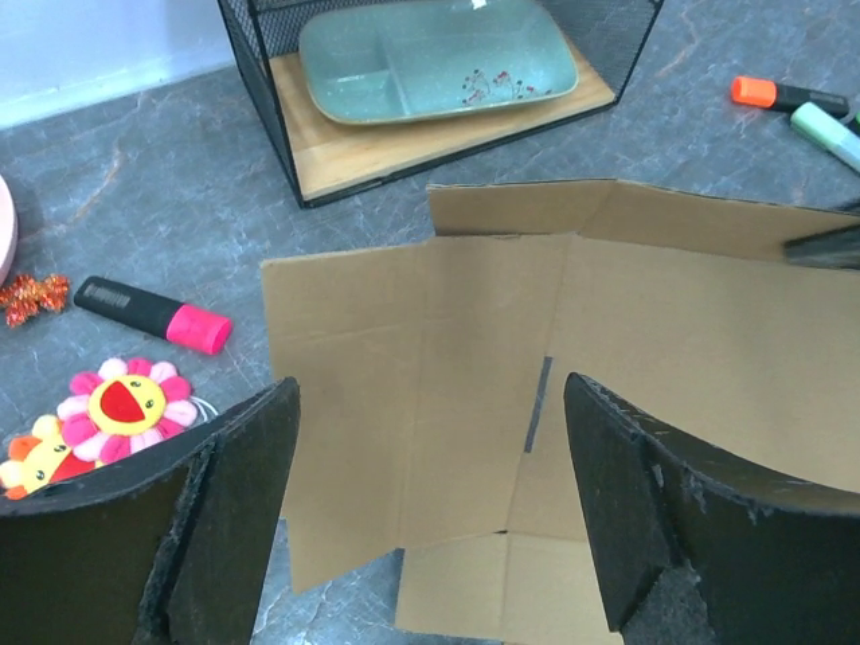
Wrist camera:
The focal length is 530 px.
The marker @ column 192, row 328 measures 25 mm across.
The depth at the marker @ column 192, row 328 is 337 mm.
The cardboard @ column 655, row 292 lies at roughly 221 mm from the camera.
The real-world length of the marker @ column 192, row 328 comes to approximately 107 mm.
